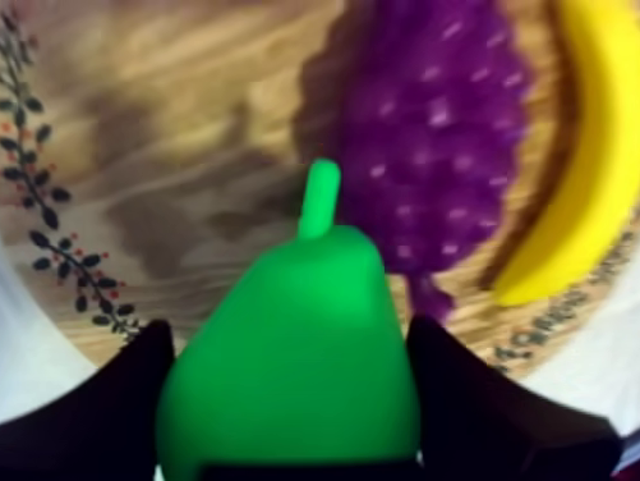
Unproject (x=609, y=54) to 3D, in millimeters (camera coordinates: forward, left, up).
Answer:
(170, -123, 77)

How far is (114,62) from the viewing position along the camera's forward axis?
15.5 cm

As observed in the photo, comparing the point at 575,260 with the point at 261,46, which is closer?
the point at 261,46

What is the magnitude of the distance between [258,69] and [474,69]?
7.7 cm

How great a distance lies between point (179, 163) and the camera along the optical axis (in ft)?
0.591

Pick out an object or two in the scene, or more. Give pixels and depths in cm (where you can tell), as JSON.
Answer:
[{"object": "wooden board", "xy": [174, 114], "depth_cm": 17.2}, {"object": "grapes", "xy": [436, 140], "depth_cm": 14.7}, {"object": "pear", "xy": [294, 360]}]

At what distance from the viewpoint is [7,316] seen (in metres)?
0.191

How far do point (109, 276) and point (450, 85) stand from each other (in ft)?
0.480

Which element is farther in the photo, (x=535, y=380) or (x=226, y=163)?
(x=535, y=380)

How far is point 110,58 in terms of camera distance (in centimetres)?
15.3

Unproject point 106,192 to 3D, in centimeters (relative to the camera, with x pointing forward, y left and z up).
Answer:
(17.4, 8.0, 1.8)

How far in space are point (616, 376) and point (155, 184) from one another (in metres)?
0.341

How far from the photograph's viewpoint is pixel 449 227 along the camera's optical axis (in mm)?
159

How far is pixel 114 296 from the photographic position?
19.0 centimetres

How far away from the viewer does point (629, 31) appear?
0.167 m

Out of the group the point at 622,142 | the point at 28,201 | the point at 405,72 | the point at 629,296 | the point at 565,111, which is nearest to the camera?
the point at 405,72

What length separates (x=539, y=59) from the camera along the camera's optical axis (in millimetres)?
194

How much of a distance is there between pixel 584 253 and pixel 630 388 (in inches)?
8.50
